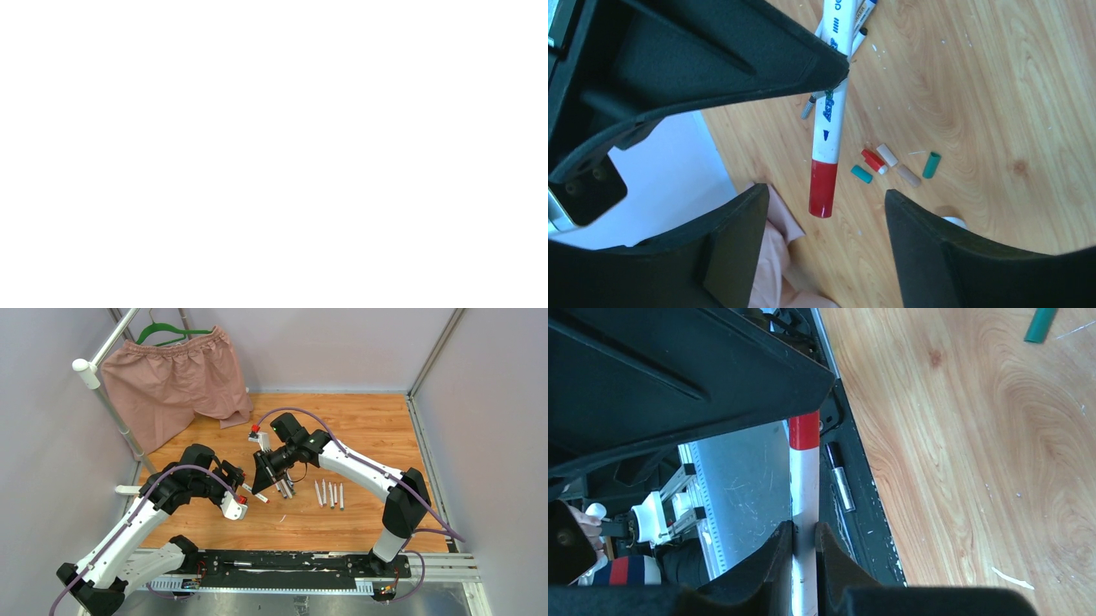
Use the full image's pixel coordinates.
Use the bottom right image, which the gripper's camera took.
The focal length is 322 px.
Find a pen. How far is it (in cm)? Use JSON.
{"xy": [803, 495], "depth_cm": 13.4}
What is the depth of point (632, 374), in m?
0.085
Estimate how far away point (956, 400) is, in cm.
29.0
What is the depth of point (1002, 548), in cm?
27.5
